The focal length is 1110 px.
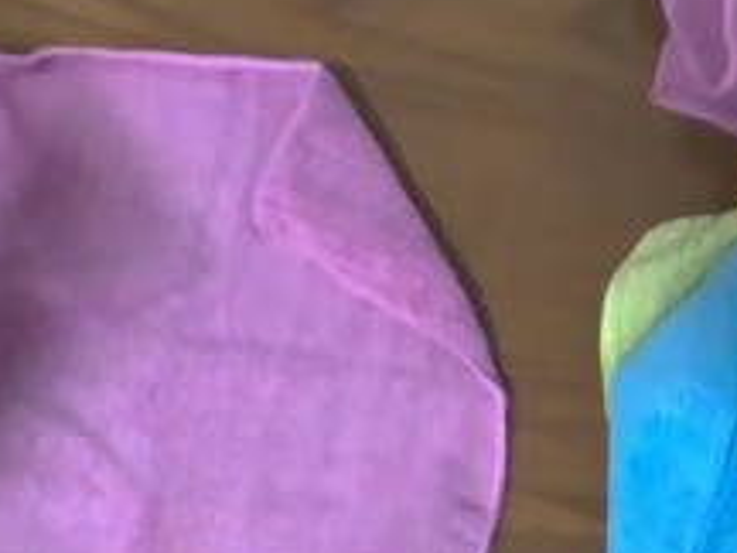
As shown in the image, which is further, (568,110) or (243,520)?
(568,110)

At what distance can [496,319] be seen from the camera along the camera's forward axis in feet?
1.637

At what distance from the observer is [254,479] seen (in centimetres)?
46.7

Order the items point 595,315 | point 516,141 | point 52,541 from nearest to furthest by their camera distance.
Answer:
point 52,541 → point 595,315 → point 516,141

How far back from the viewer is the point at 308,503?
1.522ft

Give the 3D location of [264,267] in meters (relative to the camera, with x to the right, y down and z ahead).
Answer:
(-0.048, -0.004, 0.506)

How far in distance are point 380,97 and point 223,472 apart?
0.653 ft

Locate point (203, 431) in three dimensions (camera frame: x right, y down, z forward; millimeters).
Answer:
(-72, 67, 475)

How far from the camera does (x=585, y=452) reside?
0.475 meters

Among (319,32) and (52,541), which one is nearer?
(52,541)

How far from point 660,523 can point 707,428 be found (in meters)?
0.042

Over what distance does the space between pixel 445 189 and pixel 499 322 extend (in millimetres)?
70

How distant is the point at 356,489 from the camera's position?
0.466 metres

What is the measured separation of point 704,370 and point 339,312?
0.156m

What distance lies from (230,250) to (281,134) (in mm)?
64

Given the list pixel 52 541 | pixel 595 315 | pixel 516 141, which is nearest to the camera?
pixel 52 541

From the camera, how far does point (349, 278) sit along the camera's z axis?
49.7 cm

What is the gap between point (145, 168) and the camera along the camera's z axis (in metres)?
0.525

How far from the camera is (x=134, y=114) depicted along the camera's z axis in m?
0.536

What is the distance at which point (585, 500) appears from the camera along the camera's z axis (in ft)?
1.531

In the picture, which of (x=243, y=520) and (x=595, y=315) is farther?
(x=595, y=315)

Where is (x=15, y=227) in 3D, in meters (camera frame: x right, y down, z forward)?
(-0.167, -0.023, 0.511)

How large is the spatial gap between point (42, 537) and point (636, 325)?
0.266 metres
